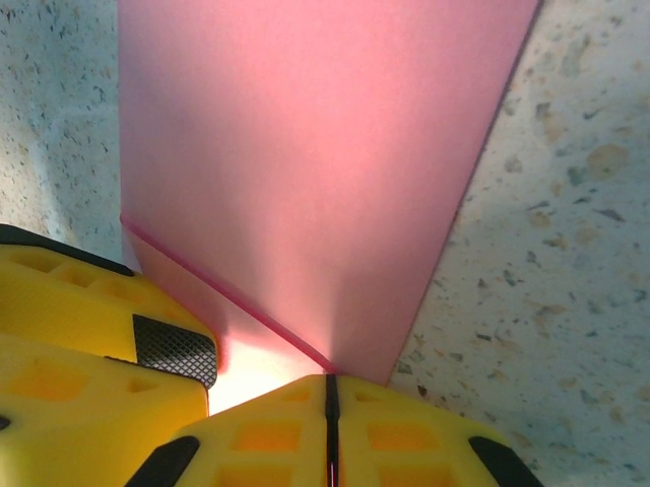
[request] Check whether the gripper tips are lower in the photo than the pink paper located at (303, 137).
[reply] Yes.
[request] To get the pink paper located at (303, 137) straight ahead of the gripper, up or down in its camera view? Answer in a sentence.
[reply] The gripper, to aim squarely at the pink paper located at (303, 137), must move in the image up.
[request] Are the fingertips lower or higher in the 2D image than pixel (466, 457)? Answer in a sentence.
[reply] In the 2D image, the fingertips appear higher than pixel (466, 457).
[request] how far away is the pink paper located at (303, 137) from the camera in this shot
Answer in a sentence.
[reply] The distance between the lens and the pink paper located at (303, 137) is 7.9 centimetres.
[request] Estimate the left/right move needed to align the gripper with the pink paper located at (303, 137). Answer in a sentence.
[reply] Taken left-right from the claw, the pink paper located at (303, 137) is located 0.6 centimetres to the left.
